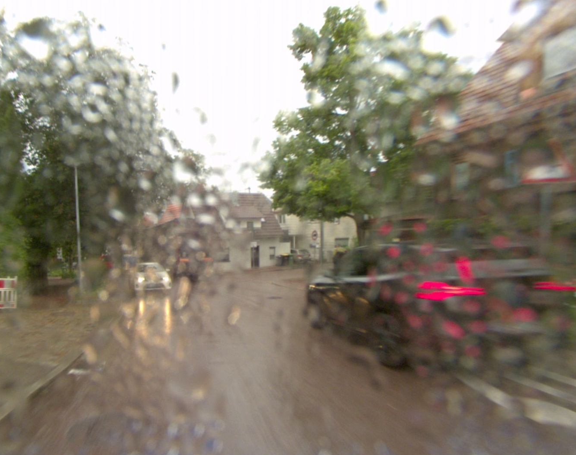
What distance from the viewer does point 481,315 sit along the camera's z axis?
4202mm

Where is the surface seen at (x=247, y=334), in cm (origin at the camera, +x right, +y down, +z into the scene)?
(-94, 233, 845)

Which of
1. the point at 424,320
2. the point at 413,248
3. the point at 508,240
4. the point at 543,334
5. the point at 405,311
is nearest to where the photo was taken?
the point at 543,334

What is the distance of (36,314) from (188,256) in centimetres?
1279

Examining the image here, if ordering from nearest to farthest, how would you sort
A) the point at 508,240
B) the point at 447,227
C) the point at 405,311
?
1. the point at 405,311
2. the point at 508,240
3. the point at 447,227

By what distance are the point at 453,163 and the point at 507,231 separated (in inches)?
122

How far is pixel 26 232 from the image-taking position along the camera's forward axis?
15.2 metres

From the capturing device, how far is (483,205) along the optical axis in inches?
611

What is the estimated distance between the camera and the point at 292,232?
41.7 m

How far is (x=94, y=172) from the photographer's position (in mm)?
13919

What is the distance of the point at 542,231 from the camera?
13355 millimetres

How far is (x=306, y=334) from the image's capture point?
27.6ft

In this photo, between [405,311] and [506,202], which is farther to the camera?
[506,202]

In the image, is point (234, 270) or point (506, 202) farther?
point (234, 270)

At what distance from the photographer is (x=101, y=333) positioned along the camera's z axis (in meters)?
8.18

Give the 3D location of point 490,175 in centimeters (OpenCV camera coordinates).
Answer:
(625, -161, 1531)

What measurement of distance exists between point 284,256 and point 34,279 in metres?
23.3

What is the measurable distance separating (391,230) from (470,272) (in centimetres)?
1519

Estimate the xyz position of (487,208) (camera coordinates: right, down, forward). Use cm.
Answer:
(624, -52, 1544)

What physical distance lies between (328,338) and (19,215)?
45.2 feet

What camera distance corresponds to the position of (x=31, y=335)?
7683mm

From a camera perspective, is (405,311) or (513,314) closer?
(513,314)

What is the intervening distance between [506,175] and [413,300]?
1130 centimetres
